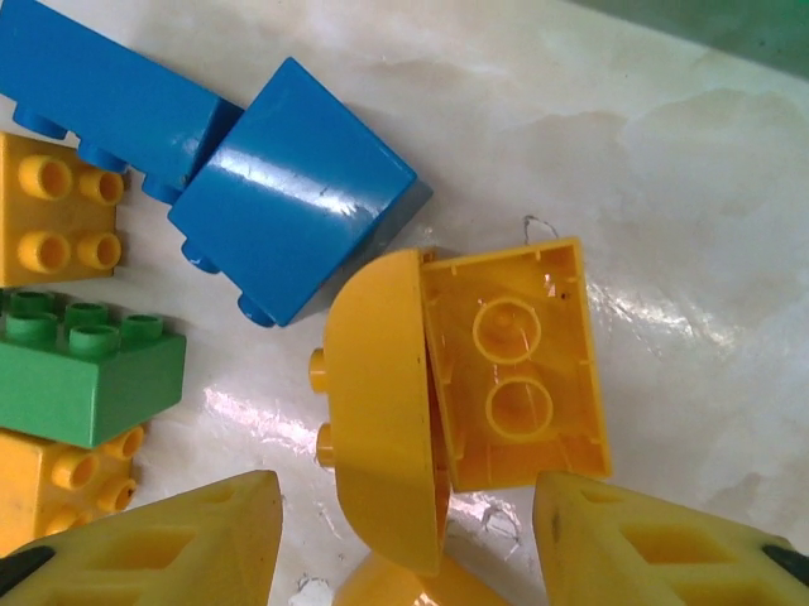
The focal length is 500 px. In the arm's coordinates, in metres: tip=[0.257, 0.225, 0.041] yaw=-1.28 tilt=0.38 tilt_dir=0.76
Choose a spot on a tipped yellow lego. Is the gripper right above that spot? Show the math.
Tipped yellow lego: at (512, 366)
Going straight down, the gripper lands at: (408, 496)
Gap right in the picture: about 0.020 m
Gap up in the picture: about 0.023 m
Picture right, in the arm's axes = (cos(yaw), sin(yaw)) = (cos(-1.28), sin(-1.28)) = (0.287, -0.958)
Picture up, in the arm's axes = (-sin(yaw), cos(yaw)) = (0.958, 0.287)
Move = gap right * picture right + gap up * picture up = 0.020 * (0.287, -0.958) + 0.023 * (0.958, 0.287) = (0.028, -0.013) m
Goal = tip + move = (0.257, 0.225) + (0.028, -0.013) = (0.285, 0.212) m
Length of the move = sqrt(0.028^2 + (-0.013)^2) = 0.031 m
Lined up (within 0.02 m)? 0.031 >= 0.02, so no
